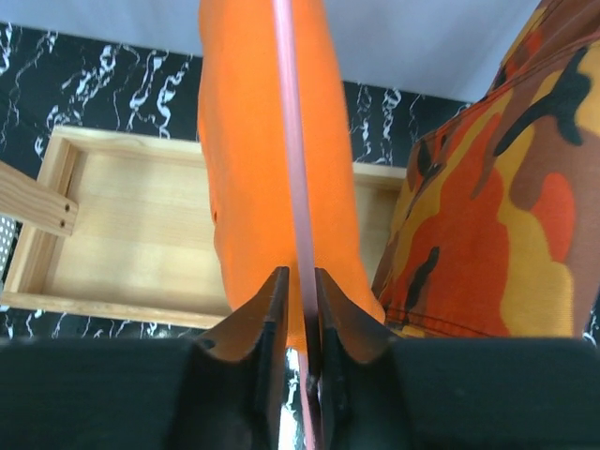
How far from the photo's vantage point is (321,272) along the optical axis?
0.441 ft

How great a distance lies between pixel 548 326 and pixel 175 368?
175mm

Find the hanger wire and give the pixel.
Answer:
(291, 113)

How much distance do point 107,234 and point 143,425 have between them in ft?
1.753

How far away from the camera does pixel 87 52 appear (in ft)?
1.867

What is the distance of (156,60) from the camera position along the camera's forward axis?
57.4 cm

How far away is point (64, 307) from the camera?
430mm

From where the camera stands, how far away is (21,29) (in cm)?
57.0

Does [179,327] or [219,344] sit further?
[179,327]

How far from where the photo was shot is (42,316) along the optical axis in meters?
0.474

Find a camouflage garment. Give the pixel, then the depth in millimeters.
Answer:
(497,216), 202 millimeters

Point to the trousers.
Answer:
[248,141]

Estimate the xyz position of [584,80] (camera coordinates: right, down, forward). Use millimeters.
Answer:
(152, -81, 197)

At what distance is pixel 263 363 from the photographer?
0.216ft

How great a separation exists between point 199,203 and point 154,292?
135 millimetres

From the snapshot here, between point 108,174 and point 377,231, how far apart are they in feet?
1.282

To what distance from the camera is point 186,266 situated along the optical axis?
49.6 centimetres

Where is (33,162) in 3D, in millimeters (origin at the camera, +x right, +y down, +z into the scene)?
(-389, -95, 522)

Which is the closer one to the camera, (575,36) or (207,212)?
(575,36)
